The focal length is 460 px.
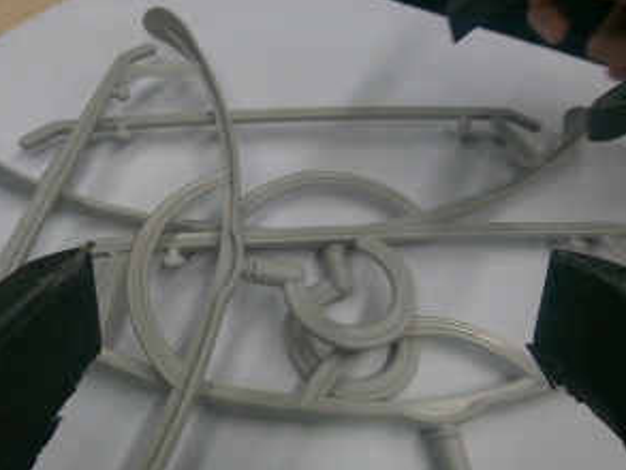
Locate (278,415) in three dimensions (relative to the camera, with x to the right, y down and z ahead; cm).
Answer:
(-1.5, 8.0, 20.3)

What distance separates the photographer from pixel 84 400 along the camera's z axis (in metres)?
0.194

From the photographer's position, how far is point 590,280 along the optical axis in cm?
7.9

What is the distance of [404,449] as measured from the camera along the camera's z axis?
20.5 cm

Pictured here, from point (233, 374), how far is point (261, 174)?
0.134m

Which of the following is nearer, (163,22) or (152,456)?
(152,456)

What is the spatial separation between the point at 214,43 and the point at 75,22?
4.73 inches

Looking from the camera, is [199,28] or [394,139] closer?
[394,139]

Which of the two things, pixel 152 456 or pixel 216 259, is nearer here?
pixel 152 456

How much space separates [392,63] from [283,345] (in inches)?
10.79

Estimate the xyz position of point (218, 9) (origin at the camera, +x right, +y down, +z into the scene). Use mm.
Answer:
(-86, -206, 414)

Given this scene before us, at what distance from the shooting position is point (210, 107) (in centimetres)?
33.5

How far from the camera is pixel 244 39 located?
0.391 meters

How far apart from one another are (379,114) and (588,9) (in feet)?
0.415

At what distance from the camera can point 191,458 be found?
187mm

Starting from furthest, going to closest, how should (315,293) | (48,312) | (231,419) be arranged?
(315,293)
(231,419)
(48,312)

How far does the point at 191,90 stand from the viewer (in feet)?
1.126

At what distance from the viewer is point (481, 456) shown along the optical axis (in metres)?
0.209

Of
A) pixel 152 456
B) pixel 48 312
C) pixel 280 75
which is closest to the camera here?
pixel 48 312

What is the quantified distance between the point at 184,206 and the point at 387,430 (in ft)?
0.494

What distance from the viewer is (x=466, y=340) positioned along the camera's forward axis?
0.789ft

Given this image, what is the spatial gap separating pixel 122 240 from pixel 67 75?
17.8 cm

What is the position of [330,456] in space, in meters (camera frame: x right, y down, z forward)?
(0.007, 0.094, 0.198)
